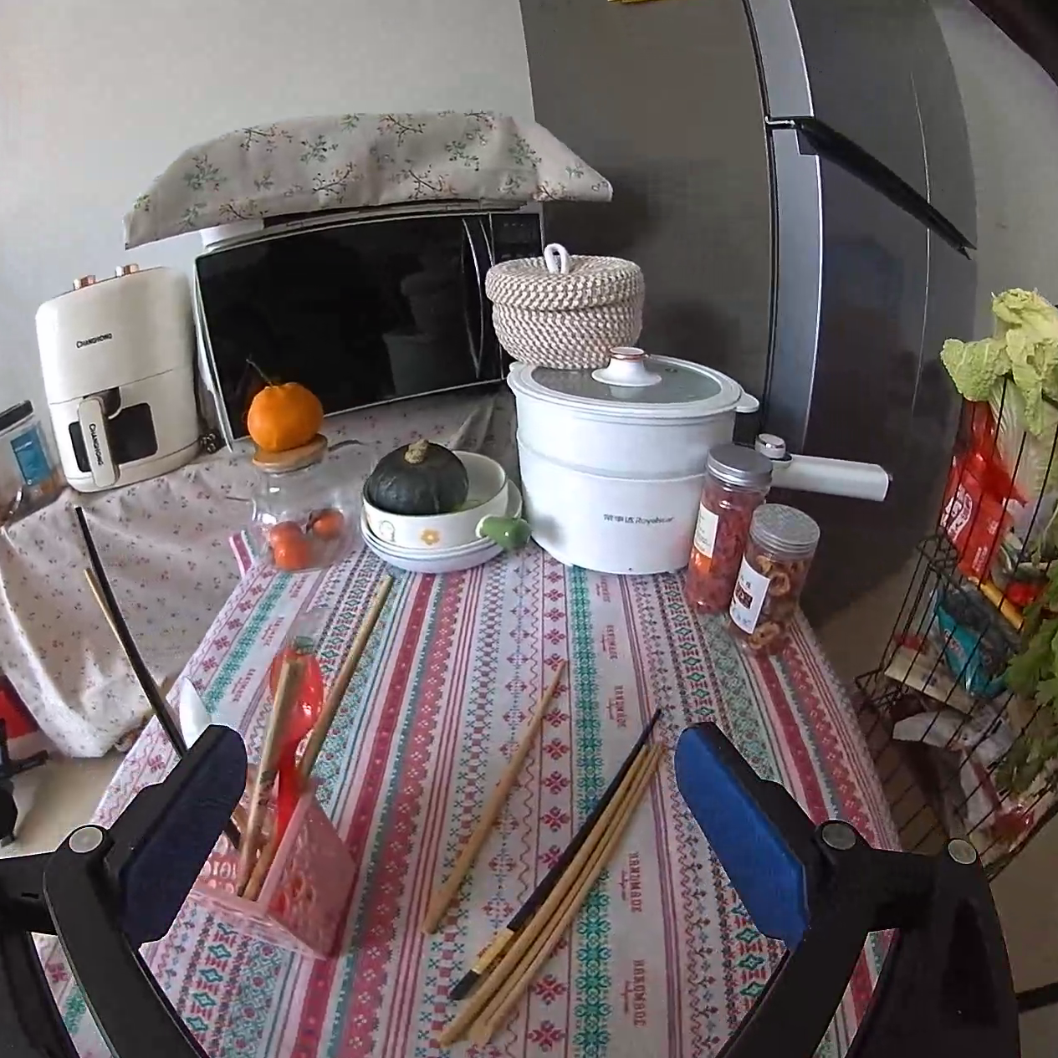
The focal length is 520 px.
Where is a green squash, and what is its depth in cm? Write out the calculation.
Pixel: (416, 481)
Edge pixels: (368, 477), (467, 477)
Size in pixels = 467 - 368 = 99 px
Real size ≈ 9.9 cm
Distance from the camera = focal length * real size / size in pixels = 520 * 9.9 / 99 = 52.0 cm
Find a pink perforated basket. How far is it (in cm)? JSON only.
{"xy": [299, 907], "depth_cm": 20.5}
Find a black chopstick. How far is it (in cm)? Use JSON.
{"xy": [541, 892], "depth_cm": 25.3}
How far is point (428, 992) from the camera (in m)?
0.210
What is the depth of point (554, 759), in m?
0.337
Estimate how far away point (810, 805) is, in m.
0.266
